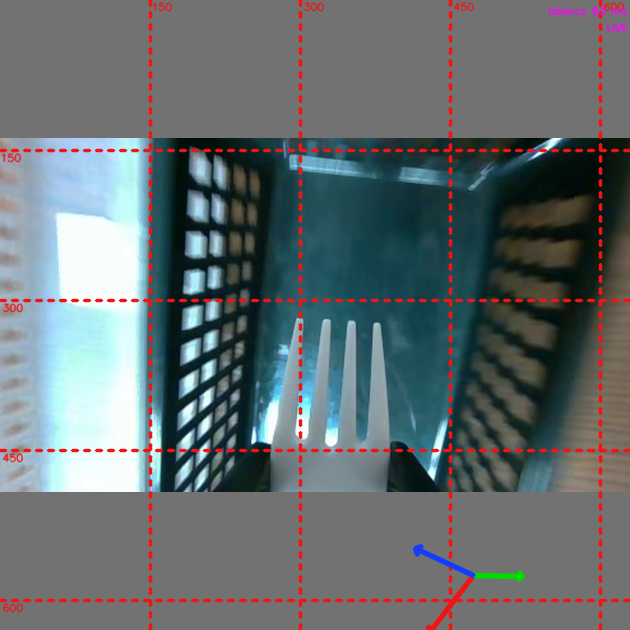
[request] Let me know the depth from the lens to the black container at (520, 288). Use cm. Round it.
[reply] 15 cm
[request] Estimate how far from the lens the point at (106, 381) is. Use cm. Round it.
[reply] 23 cm
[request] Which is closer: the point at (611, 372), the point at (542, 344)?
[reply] the point at (542, 344)
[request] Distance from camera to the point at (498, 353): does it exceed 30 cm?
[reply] no
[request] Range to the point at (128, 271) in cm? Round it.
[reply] 22 cm
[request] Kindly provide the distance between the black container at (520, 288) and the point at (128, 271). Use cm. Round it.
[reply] 19 cm
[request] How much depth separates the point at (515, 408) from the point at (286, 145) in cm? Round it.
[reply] 5 cm
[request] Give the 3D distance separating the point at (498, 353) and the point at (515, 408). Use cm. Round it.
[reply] 3 cm
